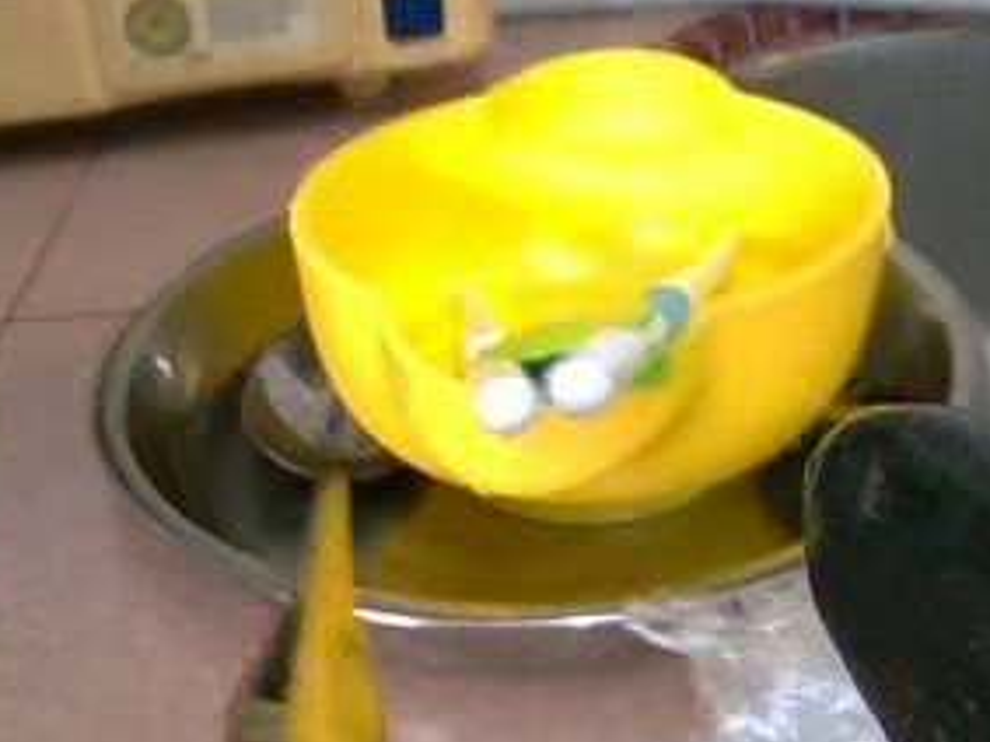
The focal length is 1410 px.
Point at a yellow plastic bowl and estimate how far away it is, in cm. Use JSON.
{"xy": [571, 187], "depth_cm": 31.4}
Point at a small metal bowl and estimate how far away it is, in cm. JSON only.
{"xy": [442, 554], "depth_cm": 26.2}
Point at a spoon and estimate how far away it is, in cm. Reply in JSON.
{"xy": [309, 701], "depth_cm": 17.8}
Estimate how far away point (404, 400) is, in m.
0.226
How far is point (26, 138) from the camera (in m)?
0.482
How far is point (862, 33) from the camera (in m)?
0.510
